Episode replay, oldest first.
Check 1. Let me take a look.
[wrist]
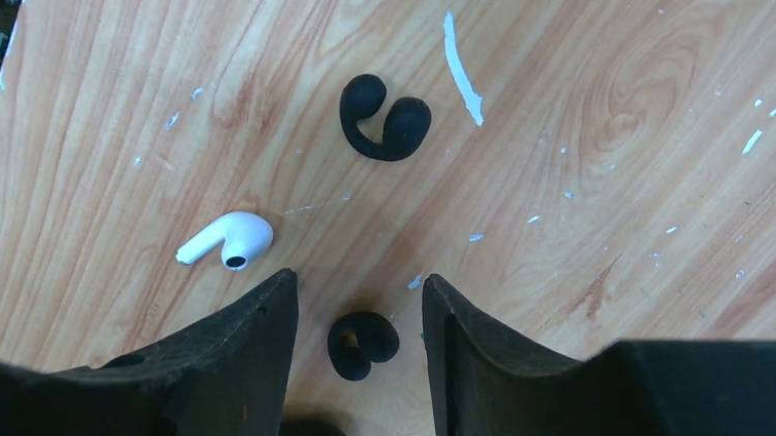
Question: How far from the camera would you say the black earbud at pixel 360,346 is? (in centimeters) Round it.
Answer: The black earbud at pixel 360,346 sits about 15 cm away.

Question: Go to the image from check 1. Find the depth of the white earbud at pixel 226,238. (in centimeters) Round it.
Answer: About 14 cm.

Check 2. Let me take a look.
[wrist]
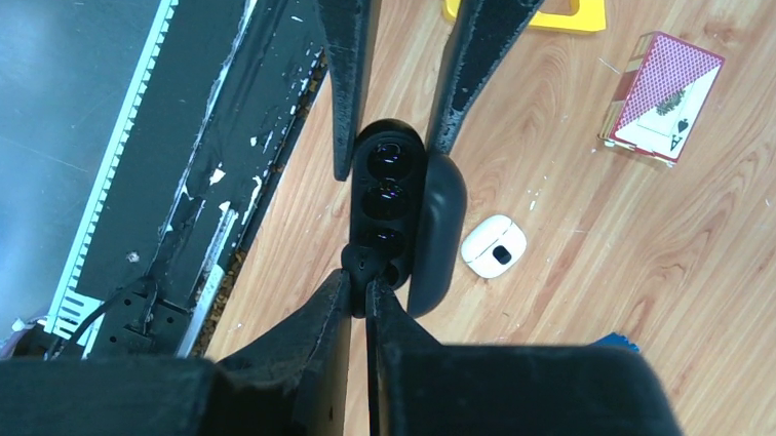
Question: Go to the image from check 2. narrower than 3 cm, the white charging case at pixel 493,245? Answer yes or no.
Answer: no

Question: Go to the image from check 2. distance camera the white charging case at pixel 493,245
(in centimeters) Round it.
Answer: Close to 38 cm.

